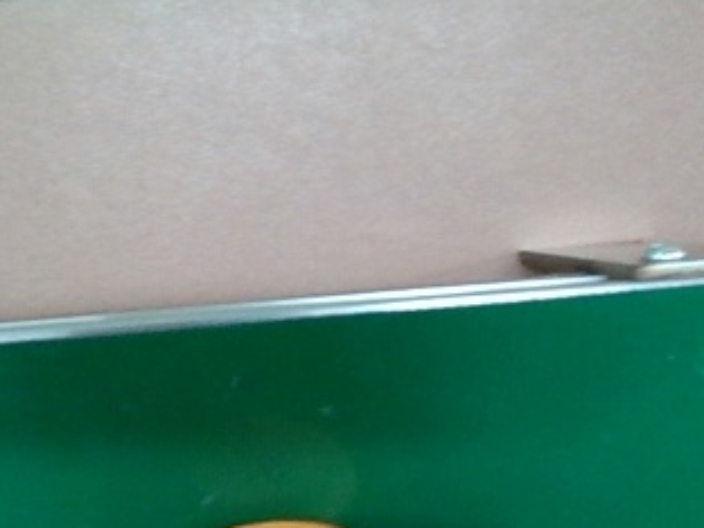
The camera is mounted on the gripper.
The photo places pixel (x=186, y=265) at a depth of 22.2 cm.
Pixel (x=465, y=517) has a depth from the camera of 16.0 cm.
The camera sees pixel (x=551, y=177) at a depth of 22.9 cm.
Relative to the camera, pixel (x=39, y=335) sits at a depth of 15.3 cm.
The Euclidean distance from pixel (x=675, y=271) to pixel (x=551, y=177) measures 7.0 cm.
